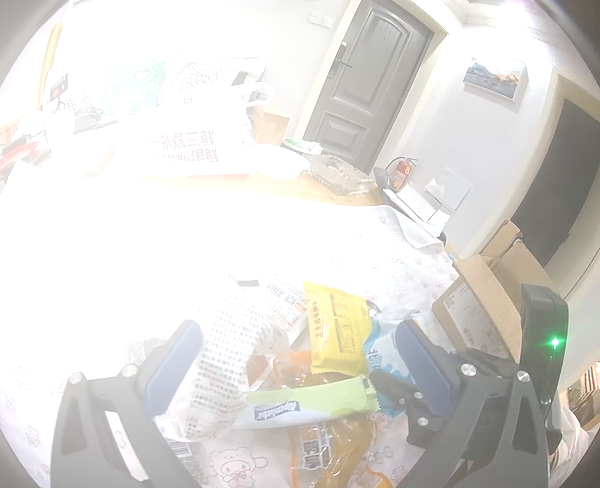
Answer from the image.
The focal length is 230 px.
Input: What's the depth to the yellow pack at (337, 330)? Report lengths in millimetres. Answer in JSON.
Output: {"result_mm": 193}
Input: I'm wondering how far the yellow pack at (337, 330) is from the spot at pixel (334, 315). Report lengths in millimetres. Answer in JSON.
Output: {"result_mm": 18}
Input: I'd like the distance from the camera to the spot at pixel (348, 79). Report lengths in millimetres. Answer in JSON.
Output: {"result_mm": 1548}
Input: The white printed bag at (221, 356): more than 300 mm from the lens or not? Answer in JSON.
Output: {"result": false}
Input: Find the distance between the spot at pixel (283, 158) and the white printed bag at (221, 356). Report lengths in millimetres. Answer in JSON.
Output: {"result_mm": 484}
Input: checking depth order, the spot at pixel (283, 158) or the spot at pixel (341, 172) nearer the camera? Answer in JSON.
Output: {"result": "spot at pixel (283, 158)"}
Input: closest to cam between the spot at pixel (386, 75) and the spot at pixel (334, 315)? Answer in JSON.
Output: {"result": "spot at pixel (334, 315)"}
